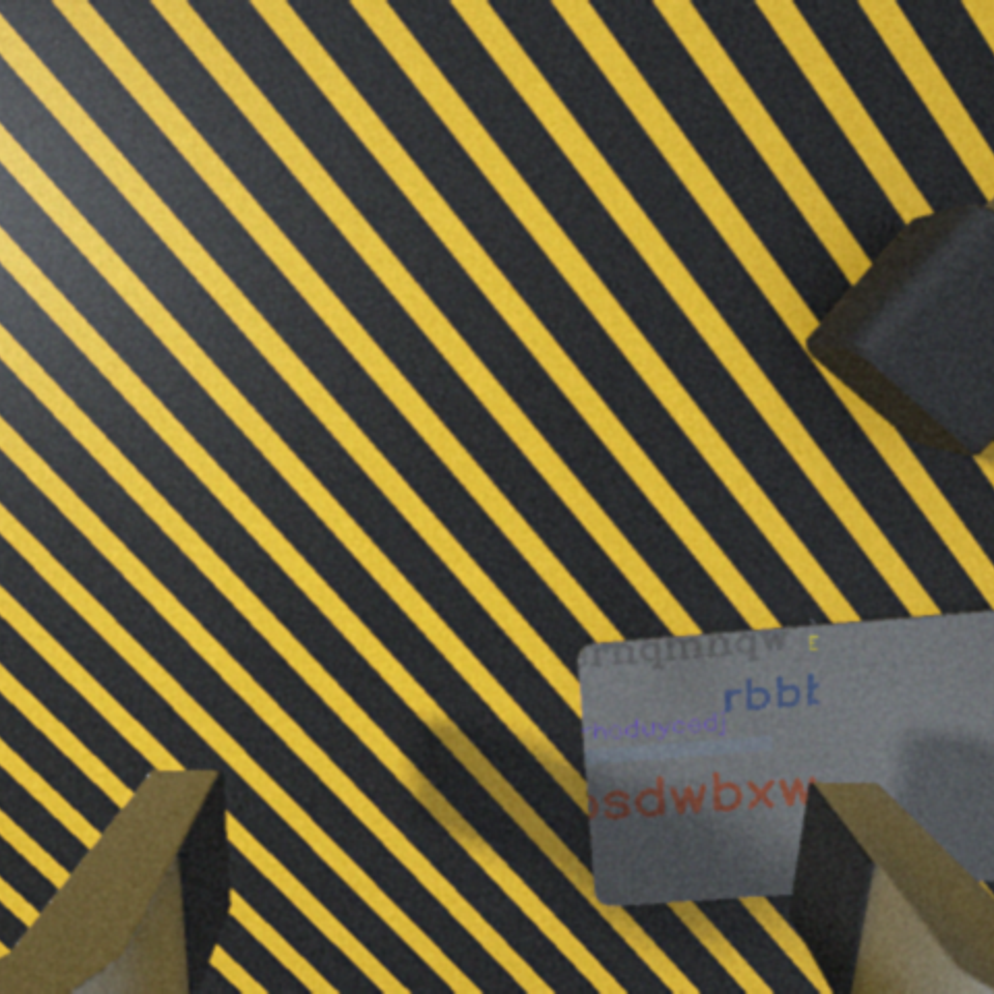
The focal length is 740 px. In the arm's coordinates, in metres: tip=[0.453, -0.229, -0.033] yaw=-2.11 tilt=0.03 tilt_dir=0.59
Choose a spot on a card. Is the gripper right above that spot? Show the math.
Card: at (825, 709)
Where the gripper would land: (505, 722)
Offset right in the picture ~ 0.057 m
Offset up in the picture ~ 0.005 m
Picture right, in the arm's axes = (cos(yaw), sin(yaw)) = (cos(-2.11), sin(-2.11)) = (-0.513, -0.858)
Picture up, in the arm's axes = (-sin(yaw), cos(yaw)) = (0.858, -0.513)
Move = offset right * picture right + offset up * picture up = 0.057 * (-0.513, -0.858) + 0.005 * (0.858, -0.513) = (-0.025, -0.051) m
Goal = tip + move = (0.453, -0.229) + (-0.025, -0.051) = (0.428, -0.280) m
Distance to move = sqrt((-0.025)**2 + (-0.051)**2) = 0.057 m
Lined up (within 0.02 m)? 0.057 >= 0.02, so no
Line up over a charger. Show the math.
Charger: at (968, 315)
Where the gripper would land: (505, 722)
Offset right in the picture ~ 0.058 m
Offset up in the picture ~ 0.073 m
Picture right, in the arm's axes = (cos(yaw), sin(yaw)) = (cos(-2.11), sin(-2.11)) = (-0.513, -0.858)
Picture up, in the arm's axes = (-sin(yaw), cos(yaw)) = (0.858, -0.513)
Move = offset right * picture right + offset up * picture up = 0.058 * (-0.513, -0.858) + 0.073 * (0.858, -0.513) = (0.033, -0.087) m
Goal = tip + move = (0.453, -0.229) + (0.033, -0.087) = (0.486, -0.316) m
Distance to move = sqrt(0.033**2 + (-0.087)**2) = 0.093 m
Lined up before moving (within 0.02 m)? 0.093 >= 0.02, so no
